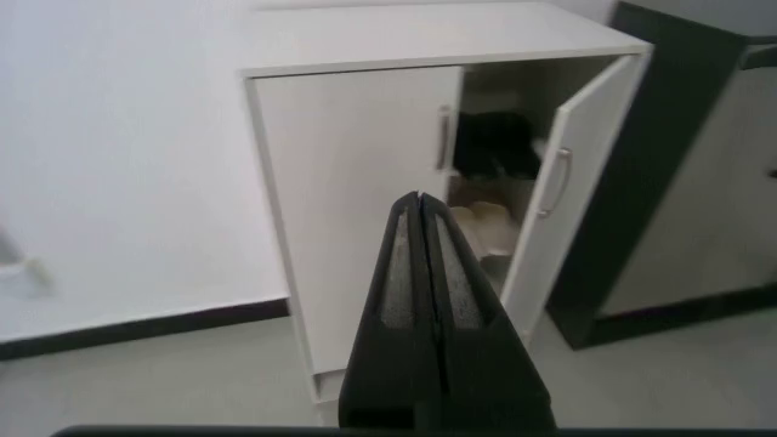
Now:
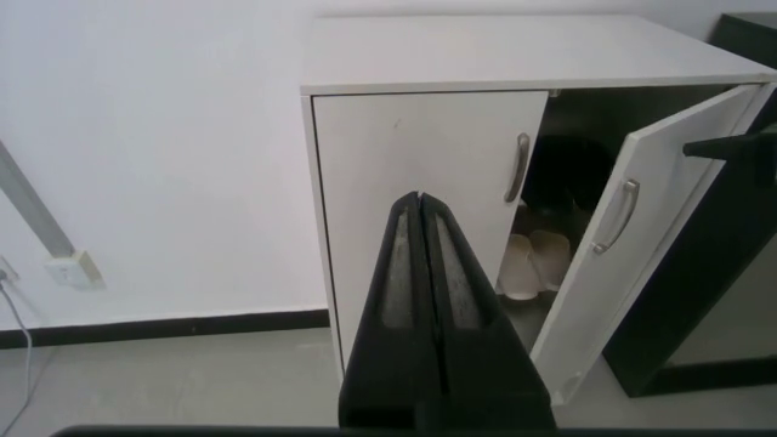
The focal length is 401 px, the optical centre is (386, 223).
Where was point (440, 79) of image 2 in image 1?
[365, 59]
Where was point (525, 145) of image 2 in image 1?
[446, 116]
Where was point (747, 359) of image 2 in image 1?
[668, 305]
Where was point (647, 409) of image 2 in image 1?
[589, 359]
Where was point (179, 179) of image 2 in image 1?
[128, 176]
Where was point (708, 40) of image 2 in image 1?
[604, 22]
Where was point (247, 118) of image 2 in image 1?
[192, 112]
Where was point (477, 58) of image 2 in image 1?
[400, 42]
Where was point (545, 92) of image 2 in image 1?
[459, 68]
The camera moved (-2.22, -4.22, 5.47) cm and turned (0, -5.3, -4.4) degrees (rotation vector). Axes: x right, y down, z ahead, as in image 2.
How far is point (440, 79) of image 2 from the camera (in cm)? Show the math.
Same point in image 1: (365, 59)
Lens distortion: small
Without the rotation = (365, 59) rotated by (0, 5.3, 4.4) degrees = (415, 59)
Disparity in x = 415 - 440 = -25 px
Pixels from centre = 415 - 386 = 29 px
Depth = (focal length × move right - pixels from centre × move ahead) / disparity = (401 × (-2.22) - 29 × 5.47) / (-25) = (-890.22 - 158.63) / (-25) = -1048.85 / (-25) = 42.0 cm
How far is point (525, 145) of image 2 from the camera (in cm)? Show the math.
Same point in image 1: (446, 116)
Lens distortion: small
Without the rotation = (446, 116) rotated by (0, 5.3, 4.4) degrees = (493, 120)
Disparity in x = 493 - 525 = -32 px
Pixels from centre = 493 - 386 = 107 px
Depth = (focal length × move right - pixels from centre × move ahead) / disparity = (401 × (-2.22) - 107 × 5.47) / (-32) = (-890.22 - 585.29) / (-32) = -1475.51 / (-32) = 46.1 cm
